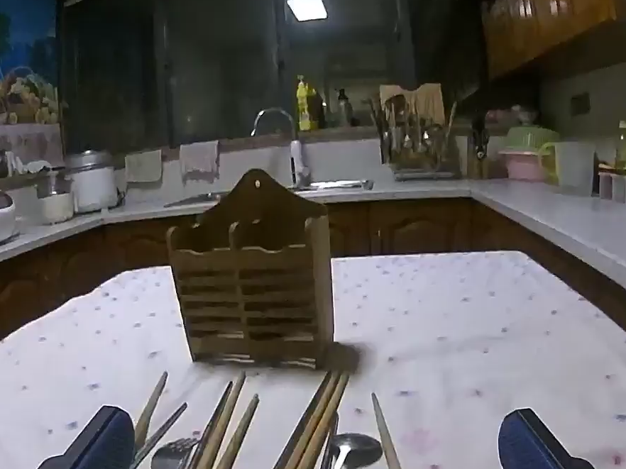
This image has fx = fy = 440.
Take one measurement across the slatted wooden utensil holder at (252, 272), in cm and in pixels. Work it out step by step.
Actual span ≈ 19.0 cm
Opposite edges: (245, 174), (254, 361)
Span in pixels = sqrt((254 - 245)^2 + (361 - 174)^2) = 187 px
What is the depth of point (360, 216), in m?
1.486
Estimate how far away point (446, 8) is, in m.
1.842
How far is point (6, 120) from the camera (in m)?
1.726
